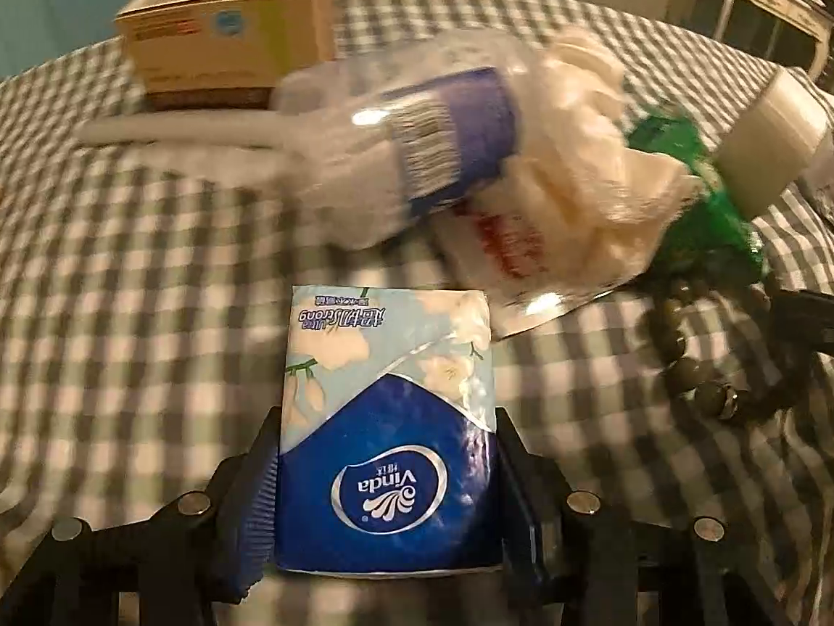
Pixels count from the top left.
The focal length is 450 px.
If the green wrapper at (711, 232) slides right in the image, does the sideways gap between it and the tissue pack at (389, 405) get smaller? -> no
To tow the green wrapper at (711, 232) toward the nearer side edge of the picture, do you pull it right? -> yes
